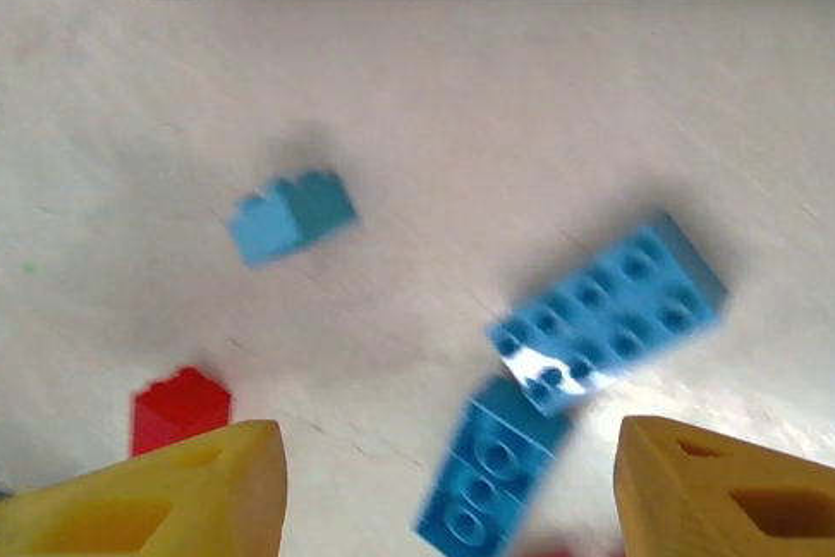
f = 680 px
Operator: If the long blue brick at pixel (x=609, y=303) is the target, is a rightward correction in the camera view the wrong move?
Robot: no
Operator: If the gripper ignored the item closer to the image's bottom edge, which of the upturned blue brick at pixel (x=488, y=475) or the long blue brick at pixel (x=609, y=303) would it pick?
Robot: the long blue brick
Operator: With image rows numbered from the top starting at zero, is the row number of the upturned blue brick at pixel (x=488, y=475) smaller than that of the long blue brick at pixel (x=609, y=303)?
Robot: no
